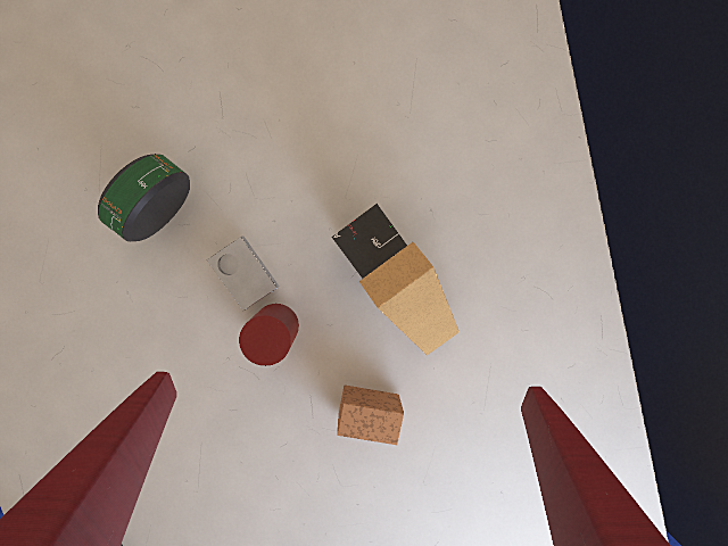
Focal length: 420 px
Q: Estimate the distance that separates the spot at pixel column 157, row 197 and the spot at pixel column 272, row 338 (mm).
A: 165 millimetres
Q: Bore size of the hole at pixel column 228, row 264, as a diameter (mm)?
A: 22 millimetres
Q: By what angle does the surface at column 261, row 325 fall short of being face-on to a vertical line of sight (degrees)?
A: 0°
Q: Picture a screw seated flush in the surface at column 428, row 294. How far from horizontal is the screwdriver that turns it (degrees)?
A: 31°
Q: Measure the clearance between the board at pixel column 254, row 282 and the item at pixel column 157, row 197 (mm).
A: 55 millimetres
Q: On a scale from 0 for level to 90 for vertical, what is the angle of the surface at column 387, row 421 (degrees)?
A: 0°
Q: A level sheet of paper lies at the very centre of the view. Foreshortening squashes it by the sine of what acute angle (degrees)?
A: 83°
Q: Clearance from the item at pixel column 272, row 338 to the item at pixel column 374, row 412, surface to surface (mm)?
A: 76 millimetres
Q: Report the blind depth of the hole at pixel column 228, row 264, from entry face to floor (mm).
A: 8 millimetres
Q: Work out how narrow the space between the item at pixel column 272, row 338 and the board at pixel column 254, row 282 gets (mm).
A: 9 millimetres
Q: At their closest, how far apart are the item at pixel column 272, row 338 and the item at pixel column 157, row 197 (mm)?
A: 131 millimetres
